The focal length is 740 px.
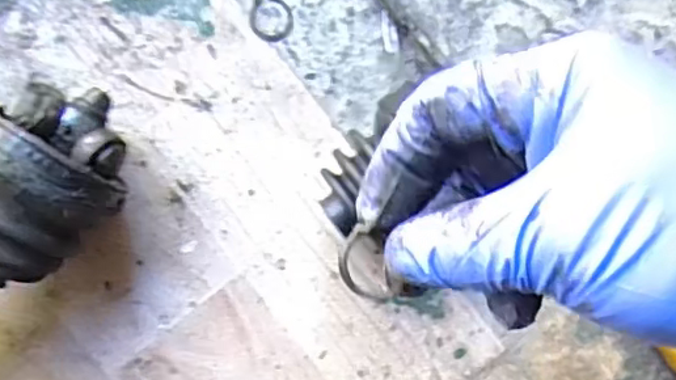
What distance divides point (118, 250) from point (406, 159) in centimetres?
25.4

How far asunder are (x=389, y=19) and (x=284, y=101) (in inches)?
3.17

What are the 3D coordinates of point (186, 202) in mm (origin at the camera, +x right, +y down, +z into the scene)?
(-91, 7, 442)

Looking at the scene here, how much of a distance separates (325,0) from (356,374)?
22.9cm

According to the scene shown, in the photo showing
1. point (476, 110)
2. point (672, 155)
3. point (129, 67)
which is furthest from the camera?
point (129, 67)

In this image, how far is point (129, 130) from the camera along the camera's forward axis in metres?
0.43

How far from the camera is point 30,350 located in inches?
17.05

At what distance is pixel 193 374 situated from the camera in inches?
17.63

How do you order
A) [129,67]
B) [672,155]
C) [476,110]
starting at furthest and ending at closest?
[129,67], [476,110], [672,155]

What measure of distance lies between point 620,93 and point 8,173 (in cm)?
27.5

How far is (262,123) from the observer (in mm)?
447

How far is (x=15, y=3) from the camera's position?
1.396ft

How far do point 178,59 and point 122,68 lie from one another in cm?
3.3

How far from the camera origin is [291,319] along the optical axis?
0.46 metres

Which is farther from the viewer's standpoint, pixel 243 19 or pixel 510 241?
pixel 243 19

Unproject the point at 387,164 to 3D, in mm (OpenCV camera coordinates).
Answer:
(16, -8, 244)

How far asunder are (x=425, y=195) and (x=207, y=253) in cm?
22.7

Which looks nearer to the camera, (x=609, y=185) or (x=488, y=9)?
(x=609, y=185)

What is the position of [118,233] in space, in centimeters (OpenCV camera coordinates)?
(-13.1, 2.6, 43.8)

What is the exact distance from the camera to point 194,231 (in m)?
0.44

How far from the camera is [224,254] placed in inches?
17.60

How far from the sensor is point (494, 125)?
0.743ft

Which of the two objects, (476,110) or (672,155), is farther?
(476,110)
